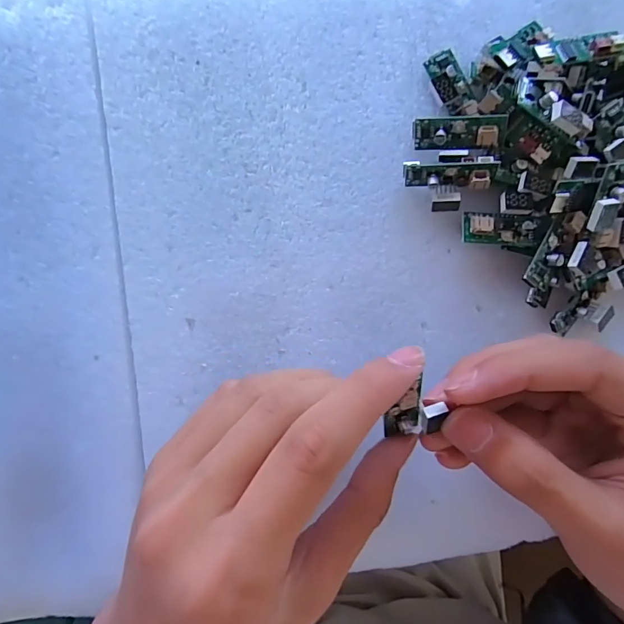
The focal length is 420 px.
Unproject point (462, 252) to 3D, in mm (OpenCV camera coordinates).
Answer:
(70, -28, 195)

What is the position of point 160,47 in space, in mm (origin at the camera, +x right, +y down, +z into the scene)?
(-66, -116, 187)

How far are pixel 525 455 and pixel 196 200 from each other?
0.528ft

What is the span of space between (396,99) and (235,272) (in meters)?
0.109

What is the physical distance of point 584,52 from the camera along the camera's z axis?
0.583 feet

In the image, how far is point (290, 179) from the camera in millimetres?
192

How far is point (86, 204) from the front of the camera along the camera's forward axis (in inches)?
7.26

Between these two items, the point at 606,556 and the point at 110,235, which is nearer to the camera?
the point at 606,556

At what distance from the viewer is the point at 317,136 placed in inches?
7.55

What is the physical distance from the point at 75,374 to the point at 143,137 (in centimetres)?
10.6

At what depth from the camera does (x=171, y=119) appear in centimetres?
18.6

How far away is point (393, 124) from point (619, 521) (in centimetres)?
17.7

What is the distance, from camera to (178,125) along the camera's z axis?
18.7 cm

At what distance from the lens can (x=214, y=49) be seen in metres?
0.189

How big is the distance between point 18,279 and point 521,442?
206 mm

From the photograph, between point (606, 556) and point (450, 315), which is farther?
point (450, 315)

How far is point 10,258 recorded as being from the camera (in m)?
0.183

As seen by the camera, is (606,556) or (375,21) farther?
(375,21)

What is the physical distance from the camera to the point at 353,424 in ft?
0.393

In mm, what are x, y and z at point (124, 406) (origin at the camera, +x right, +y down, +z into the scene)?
(-80, 41, 184)

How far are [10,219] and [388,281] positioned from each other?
0.543ft
